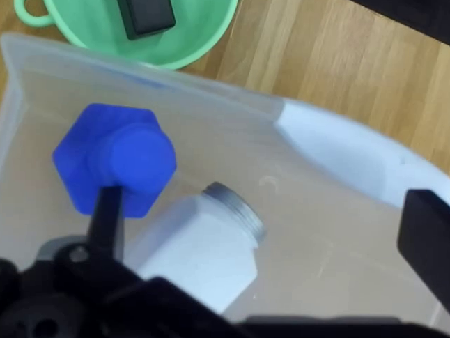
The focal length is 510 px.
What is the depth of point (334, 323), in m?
0.097
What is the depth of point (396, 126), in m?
0.520
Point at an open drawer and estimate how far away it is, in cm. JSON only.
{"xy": [322, 260], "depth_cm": 24.6}
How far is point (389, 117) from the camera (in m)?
0.516
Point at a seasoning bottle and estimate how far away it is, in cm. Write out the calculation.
Location: (204, 246)
Opposite edges: (164, 212), (243, 291)
Apparent span = sqrt((243 - 164)^2 + (291 - 212)^2) = 112 px
True span ≈ 4.2 cm
Depth = focal length * true span / apparent span = 510 * 4.2 / 112 = 19.1 cm
